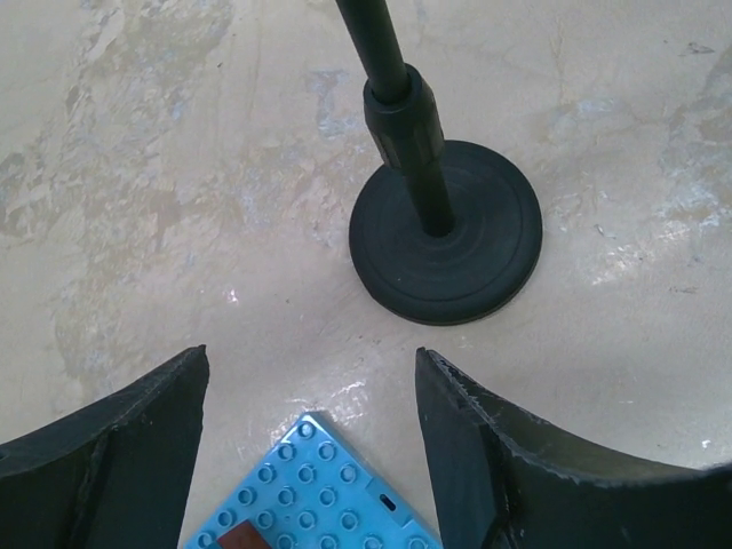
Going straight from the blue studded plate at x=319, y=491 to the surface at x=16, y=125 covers 37.3 cm.
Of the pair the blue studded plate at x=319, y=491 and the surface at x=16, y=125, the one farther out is the surface at x=16, y=125.
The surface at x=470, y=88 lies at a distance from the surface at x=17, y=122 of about 35.6 cm.
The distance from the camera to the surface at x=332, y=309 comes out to 30.0 cm.
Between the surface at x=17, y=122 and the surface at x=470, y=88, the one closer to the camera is the surface at x=470, y=88.
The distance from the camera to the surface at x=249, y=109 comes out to 34.7 cm.
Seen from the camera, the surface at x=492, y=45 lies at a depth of 32.8 cm.
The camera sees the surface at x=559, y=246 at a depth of 28.8 cm.
